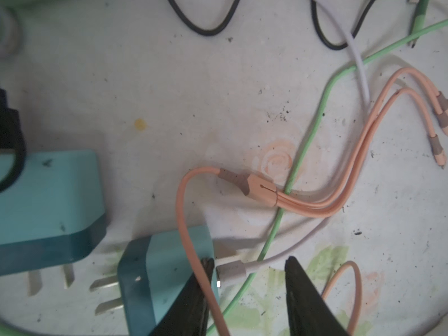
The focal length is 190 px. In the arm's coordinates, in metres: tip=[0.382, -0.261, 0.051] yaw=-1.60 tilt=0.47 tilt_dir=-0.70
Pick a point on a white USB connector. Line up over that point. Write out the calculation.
White USB connector: pixel (231, 270)
Where the gripper would land: (231, 236)
Error right in the picture ≈ -0.004 m
Error up in the picture ≈ -0.013 m
Picture right, in the arm's axes = (cos(yaw), sin(yaw)) = (cos(-1.60), sin(-1.60)) = (-0.029, -1.000)
Picture up, in the arm's axes = (-sin(yaw), cos(yaw)) = (1.000, -0.029)
Move = error right × picture right + error up × picture up = -0.004 × (-0.029, -1.000) + (-0.013) × (1.000, -0.029) = (-0.013, 0.004) m
New position = tip + move = (0.382, -0.261) + (-0.013, 0.004) = (0.369, -0.257) m
Length of the move = √((-0.013)² + 0.004²) = 0.014 m
Lined up before moving (within 0.02 m)? 0.014 < 0.02, so yes
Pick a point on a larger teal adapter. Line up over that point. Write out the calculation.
Larger teal adapter: pixel (45, 197)
Where the gripper would land: (231, 236)
Error right in the picture ≈ -0.080 m
Error up in the picture ≈ 0.040 m
Picture right, in the arm's axes = (cos(yaw), sin(yaw)) = (cos(-1.60), sin(-1.60)) = (-0.029, -1.000)
Picture up, in the arm's axes = (-sin(yaw), cos(yaw)) = (1.000, -0.029)
Move = error right × picture right + error up × picture up = -0.080 × (-0.029, -1.000) + 0.040 × (1.000, -0.029) = (0.042, 0.079) m
New position = tip + move = (0.382, -0.261) + (0.042, 0.079) = (0.424, -0.182) m
Length of the move = √(0.042² + 0.079²) = 0.089 m
Lined up before moving (within 0.02 m)? 0.089 ≥ 0.02, so no
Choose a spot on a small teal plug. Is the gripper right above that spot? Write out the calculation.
Small teal plug: pixel (164, 262)
Where the gripper would land: (231, 236)
Error right in the picture ≈ -0.038 m
Error up in the picture ≈ 0.006 m (as if seen from straight overhead; perspective puts the point's pixel below the landing spot)
Picture right, in the arm's axes = (cos(yaw), sin(yaw)) = (cos(-1.60), sin(-1.60)) = (-0.029, -1.000)
Picture up, in the arm's axes = (-sin(yaw), cos(yaw)) = (1.000, -0.029)
Move = error right × picture right + error up × picture up = -0.038 × (-0.029, -1.000) + 0.006 × (1.000, -0.029) = (0.007, 0.038) m
New position = tip + move = (0.382, -0.261) + (0.007, 0.038) = (0.389, -0.223) m
Length of the move = √(0.007² + 0.038²) = 0.039 m
Lined up (within 0.02 m)? 0.039 ≥ 0.02, so no
